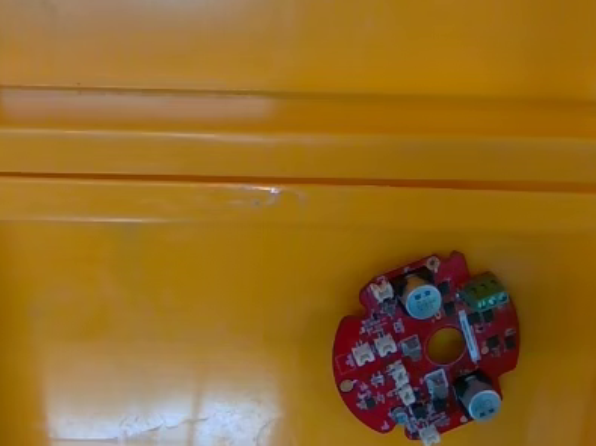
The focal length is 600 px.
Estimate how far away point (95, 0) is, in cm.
23.4
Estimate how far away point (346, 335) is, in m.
0.266
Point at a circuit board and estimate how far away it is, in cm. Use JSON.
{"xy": [385, 365], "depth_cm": 27.2}
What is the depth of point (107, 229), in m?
0.262
